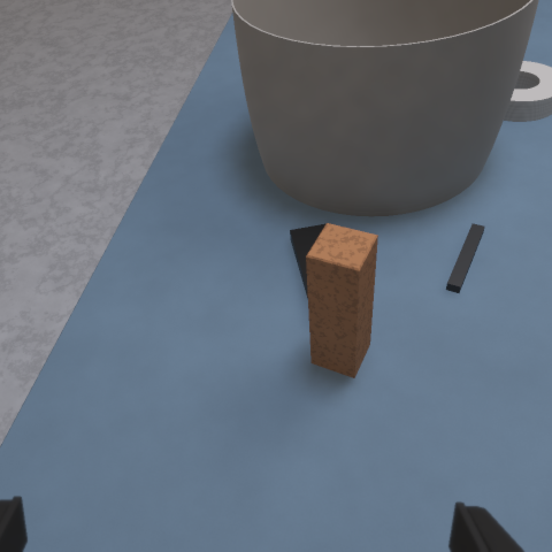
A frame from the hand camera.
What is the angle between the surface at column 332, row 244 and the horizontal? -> 0°
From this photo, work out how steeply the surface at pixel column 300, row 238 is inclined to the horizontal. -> 1°
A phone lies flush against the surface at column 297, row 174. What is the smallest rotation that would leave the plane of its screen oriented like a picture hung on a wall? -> 8°
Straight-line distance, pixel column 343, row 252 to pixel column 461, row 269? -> 0.133 m
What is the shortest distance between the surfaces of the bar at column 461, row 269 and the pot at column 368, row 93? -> 0.032 m
